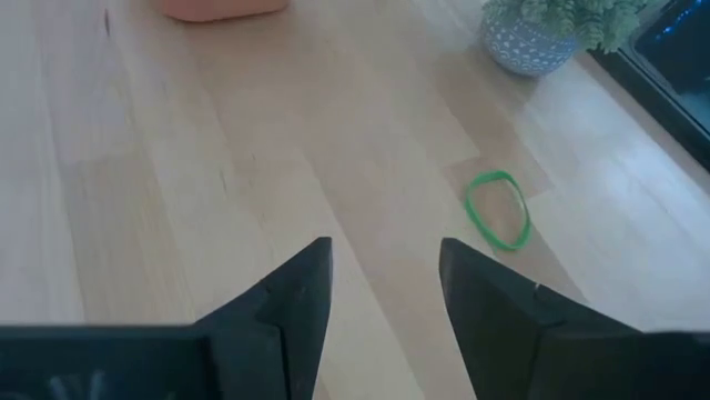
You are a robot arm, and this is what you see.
1. If the white patterned pot @ [530, 53] were pushed to the left in the image, would it end up nearer the photo's centre?
Yes.
2. Which side of centre, left or right, is the only one the spiky green plant is present in?
Right.
3. Turning the camera which way, right or left, would succeed in moving the spiky green plant toward the centre of the frame?
Right.
